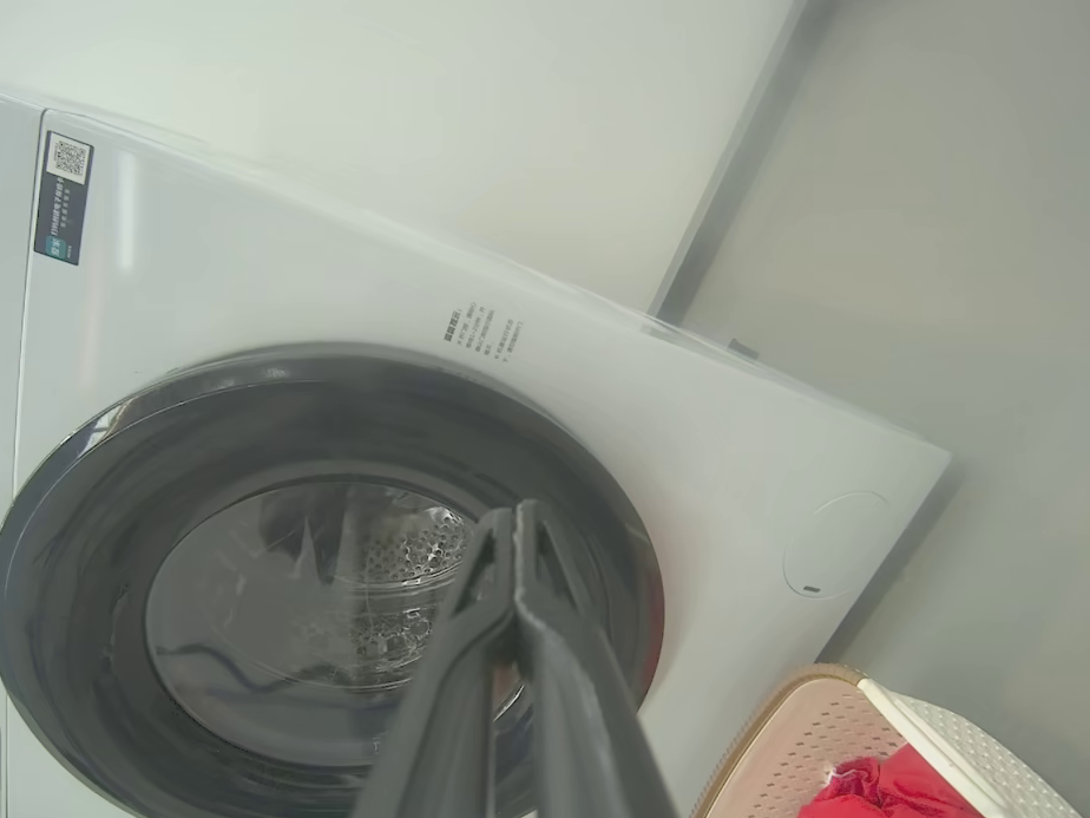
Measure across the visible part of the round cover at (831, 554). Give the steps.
True span ≈ 11.2 cm
Endpoints: (797, 592), (883, 499)
Span in pixels = √((883 − 797)² + (592 − 499)²) = 127 px
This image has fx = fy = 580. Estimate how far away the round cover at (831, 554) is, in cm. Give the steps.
Depth = focal length × true span / span in pixels = 580 × 11.2 / 127 = 51.1 cm
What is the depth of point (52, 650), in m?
0.37
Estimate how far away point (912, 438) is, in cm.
49.2
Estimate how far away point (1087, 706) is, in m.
0.38
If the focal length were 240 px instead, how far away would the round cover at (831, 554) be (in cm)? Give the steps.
Depth = focal length × true span / span in pixels = 240 × 11.2 / 127 = 21.2 cm
